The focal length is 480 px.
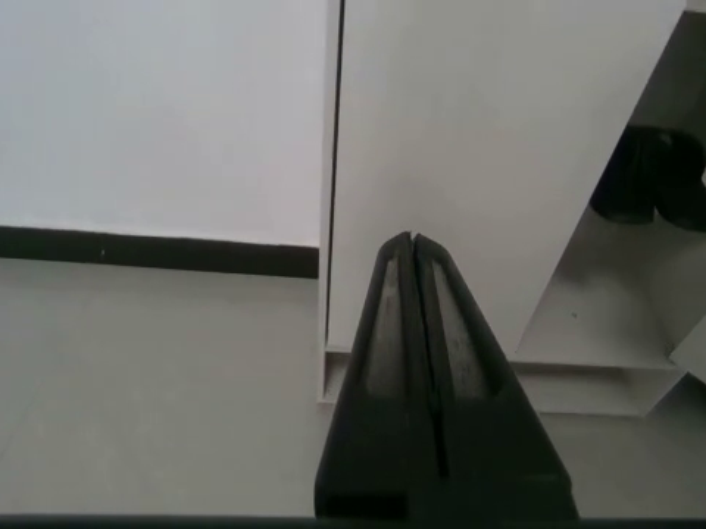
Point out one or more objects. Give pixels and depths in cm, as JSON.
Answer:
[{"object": "floor", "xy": [125, 384], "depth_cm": 70.0}]

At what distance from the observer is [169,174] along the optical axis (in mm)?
737

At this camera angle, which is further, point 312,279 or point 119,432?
point 312,279

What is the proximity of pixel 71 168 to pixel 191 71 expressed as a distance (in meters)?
0.260

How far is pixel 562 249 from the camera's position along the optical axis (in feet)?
1.552

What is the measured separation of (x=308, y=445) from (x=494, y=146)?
0.464m

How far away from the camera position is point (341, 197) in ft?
1.375

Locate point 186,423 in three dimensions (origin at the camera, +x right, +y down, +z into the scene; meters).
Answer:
(-0.227, 0.217, 0.661)

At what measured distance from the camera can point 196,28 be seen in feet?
1.966

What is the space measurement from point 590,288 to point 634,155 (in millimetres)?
222

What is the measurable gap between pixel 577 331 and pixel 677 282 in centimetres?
15.3

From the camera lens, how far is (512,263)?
0.484 meters

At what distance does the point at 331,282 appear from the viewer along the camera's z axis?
0.491 metres

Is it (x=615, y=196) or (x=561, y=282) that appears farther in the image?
(x=561, y=282)

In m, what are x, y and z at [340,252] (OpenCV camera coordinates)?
(-0.012, -0.012, 0.464)

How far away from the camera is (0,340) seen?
743 mm

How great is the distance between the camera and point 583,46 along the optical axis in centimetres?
33.7
